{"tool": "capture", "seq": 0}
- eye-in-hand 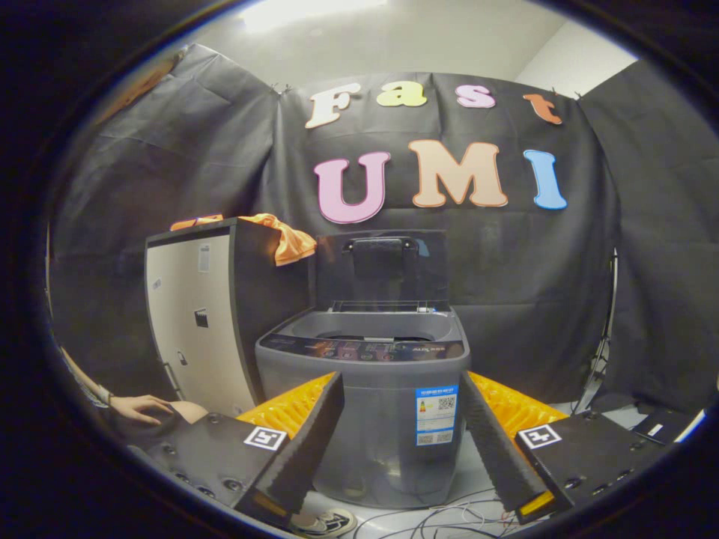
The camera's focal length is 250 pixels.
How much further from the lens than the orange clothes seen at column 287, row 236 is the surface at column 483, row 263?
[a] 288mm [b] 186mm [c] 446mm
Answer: b
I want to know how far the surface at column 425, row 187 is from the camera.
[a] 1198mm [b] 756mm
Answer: b
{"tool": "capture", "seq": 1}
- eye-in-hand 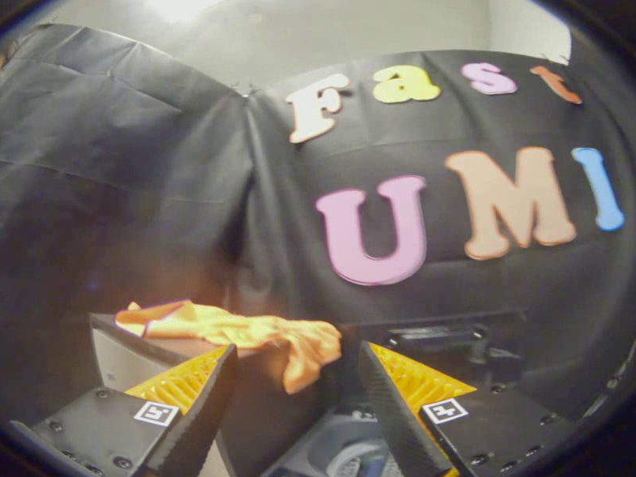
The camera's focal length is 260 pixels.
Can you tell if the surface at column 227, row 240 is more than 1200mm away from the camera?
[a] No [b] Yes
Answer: a
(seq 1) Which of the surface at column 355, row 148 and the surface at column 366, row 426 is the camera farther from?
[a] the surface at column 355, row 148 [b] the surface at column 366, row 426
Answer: a
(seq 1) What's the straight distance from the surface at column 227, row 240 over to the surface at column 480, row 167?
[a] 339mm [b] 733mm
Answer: b
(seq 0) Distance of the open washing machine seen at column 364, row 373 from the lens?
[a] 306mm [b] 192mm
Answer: a
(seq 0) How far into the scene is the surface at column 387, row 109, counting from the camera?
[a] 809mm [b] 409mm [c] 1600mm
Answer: a
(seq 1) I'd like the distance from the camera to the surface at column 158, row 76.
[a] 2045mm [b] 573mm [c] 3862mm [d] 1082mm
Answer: b
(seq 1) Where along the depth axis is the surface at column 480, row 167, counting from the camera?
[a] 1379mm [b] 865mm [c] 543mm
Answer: c
